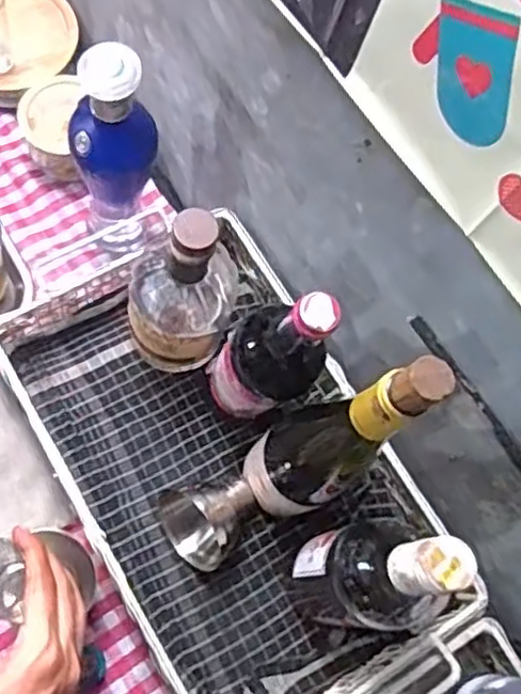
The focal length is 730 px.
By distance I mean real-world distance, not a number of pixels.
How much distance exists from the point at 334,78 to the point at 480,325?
7.14 inches

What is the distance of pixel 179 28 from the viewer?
0.61 metres

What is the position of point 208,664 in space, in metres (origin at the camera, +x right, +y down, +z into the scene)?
(-0.046, 0.265, 0.634)

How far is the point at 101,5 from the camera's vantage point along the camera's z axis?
72.9 centimetres

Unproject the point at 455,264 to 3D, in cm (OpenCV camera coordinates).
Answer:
(11.8, -5.3, 46.3)

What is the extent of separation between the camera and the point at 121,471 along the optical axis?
26.37 inches

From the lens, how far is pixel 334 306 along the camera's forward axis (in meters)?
0.45

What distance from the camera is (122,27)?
2.307 feet

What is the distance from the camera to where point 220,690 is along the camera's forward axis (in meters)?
0.62

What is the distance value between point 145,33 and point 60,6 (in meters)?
0.21

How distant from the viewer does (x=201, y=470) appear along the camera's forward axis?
682 millimetres

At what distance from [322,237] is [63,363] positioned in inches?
11.12

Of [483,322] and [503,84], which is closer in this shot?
[503,84]

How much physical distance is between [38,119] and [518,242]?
1.760ft

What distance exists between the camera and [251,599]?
0.66 meters

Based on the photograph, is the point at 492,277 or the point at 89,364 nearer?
the point at 492,277

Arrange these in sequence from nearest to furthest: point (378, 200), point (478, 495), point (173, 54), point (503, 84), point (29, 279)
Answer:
1. point (503, 84)
2. point (378, 200)
3. point (478, 495)
4. point (173, 54)
5. point (29, 279)

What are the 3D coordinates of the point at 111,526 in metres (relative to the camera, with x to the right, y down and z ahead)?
(-0.134, 0.158, 0.650)

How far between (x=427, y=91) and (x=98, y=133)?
0.32 m

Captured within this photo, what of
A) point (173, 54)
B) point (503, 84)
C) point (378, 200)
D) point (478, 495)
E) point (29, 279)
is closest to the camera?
point (503, 84)

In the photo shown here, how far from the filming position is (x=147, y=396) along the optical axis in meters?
0.69

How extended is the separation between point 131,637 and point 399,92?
485 millimetres

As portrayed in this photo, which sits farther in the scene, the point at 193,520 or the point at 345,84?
the point at 193,520
